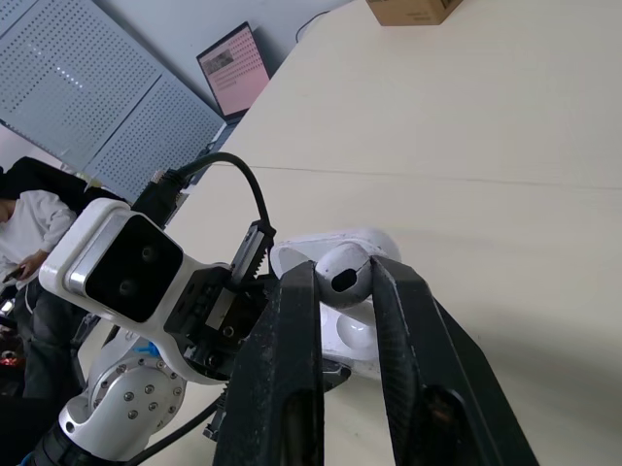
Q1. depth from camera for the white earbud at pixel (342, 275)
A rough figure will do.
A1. 4in

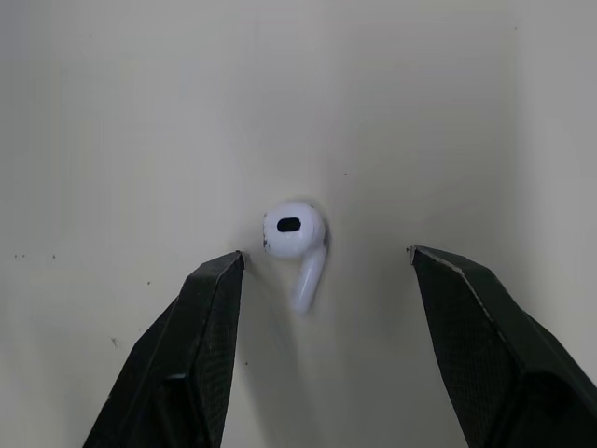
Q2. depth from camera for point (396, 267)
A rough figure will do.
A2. 4in

